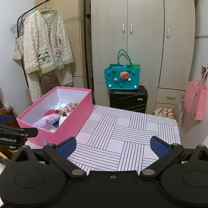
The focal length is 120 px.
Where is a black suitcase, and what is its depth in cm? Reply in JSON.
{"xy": [128, 98], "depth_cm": 103.9}
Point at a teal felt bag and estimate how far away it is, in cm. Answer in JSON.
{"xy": [122, 75], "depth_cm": 93.5}
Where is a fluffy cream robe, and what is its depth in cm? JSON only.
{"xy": [45, 47], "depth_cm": 81.4}
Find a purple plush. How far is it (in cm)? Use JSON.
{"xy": [48, 119], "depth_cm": 35.3}
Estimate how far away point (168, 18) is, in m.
0.758
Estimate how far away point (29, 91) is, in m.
1.223
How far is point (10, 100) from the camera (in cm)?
108.1
